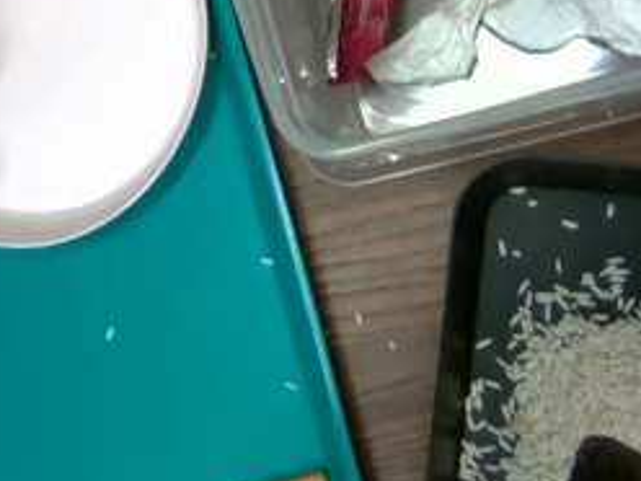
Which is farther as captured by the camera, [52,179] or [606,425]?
[52,179]

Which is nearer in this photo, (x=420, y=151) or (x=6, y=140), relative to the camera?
(x=420, y=151)

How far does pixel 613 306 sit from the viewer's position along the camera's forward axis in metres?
0.34

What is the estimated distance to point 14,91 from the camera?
389 mm

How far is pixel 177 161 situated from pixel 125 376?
10.2 centimetres

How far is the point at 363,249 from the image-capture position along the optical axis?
0.36m

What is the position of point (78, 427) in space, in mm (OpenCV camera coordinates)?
(-114, 89, 391)

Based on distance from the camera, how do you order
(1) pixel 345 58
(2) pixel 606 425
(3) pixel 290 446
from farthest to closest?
(3) pixel 290 446 → (2) pixel 606 425 → (1) pixel 345 58

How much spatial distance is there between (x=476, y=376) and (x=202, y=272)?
0.12 meters

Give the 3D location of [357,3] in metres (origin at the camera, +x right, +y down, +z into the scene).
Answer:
(0.013, -0.089, 0.318)

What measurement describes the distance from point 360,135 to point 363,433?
0.12 m

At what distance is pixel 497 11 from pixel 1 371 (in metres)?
0.28

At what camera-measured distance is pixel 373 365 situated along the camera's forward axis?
0.36 m

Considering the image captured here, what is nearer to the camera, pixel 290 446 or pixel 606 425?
pixel 606 425

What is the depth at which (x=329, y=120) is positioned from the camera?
29.3 cm

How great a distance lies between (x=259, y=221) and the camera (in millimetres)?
369

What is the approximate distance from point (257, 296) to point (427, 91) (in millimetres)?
112

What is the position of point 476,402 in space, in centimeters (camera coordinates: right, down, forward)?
(5.9, 6.3, 35.3)

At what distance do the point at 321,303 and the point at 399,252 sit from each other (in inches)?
1.55

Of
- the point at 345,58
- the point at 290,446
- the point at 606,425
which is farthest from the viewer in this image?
the point at 290,446

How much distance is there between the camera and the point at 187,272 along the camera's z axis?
377 mm

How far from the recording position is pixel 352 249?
364 mm

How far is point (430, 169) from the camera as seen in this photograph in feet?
1.16
